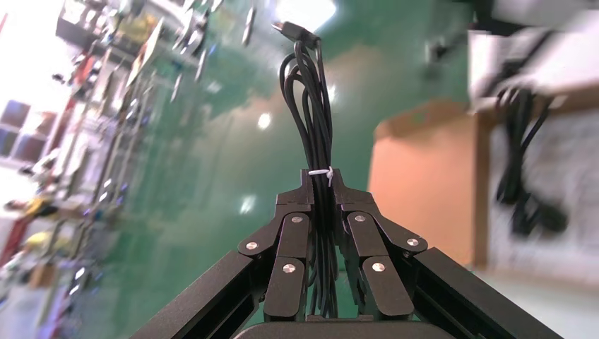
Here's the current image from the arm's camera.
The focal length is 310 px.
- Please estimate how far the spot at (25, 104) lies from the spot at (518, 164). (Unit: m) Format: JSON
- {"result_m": 5.483}
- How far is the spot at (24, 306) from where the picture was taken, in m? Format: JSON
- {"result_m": 3.662}
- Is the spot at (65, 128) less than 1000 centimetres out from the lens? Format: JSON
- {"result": true}
